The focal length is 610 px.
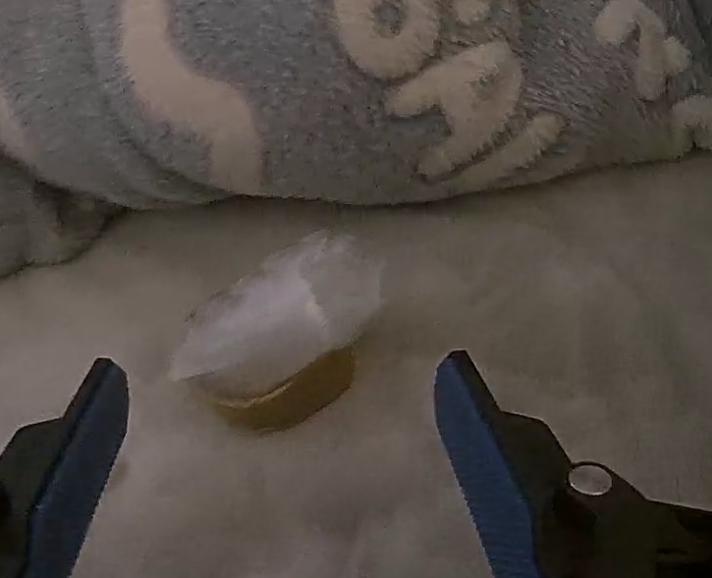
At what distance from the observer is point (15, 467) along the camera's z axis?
78 millimetres

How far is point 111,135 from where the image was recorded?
0.178 m

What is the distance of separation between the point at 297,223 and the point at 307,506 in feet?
0.343

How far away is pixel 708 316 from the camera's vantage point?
0.532ft

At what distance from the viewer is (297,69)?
0.539ft

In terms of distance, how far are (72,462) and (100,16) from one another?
148 millimetres

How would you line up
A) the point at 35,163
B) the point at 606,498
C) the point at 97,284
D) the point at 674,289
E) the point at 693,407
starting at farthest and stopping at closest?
1. the point at 97,284
2. the point at 35,163
3. the point at 674,289
4. the point at 693,407
5. the point at 606,498

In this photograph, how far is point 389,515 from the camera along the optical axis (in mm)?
156

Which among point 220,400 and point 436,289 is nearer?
point 220,400

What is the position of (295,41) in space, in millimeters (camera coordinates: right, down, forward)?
(-16, -70, 161)

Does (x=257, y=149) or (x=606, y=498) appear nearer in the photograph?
(x=606, y=498)

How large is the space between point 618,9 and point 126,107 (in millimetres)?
165

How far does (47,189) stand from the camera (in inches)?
8.83

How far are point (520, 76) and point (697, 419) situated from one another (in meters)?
0.115

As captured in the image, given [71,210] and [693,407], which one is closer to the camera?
[693,407]

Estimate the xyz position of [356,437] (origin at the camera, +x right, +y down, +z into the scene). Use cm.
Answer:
(0.1, 4.3, 17.3)

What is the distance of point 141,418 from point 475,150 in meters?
0.140

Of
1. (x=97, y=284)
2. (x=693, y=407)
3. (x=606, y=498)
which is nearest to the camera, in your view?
(x=606, y=498)

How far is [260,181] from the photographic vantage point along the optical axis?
7.50 inches

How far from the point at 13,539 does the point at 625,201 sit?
198 mm

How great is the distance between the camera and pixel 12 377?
0.212 meters

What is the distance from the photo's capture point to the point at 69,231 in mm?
237

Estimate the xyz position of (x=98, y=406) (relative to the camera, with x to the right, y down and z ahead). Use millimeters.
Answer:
(-45, 22, 99)
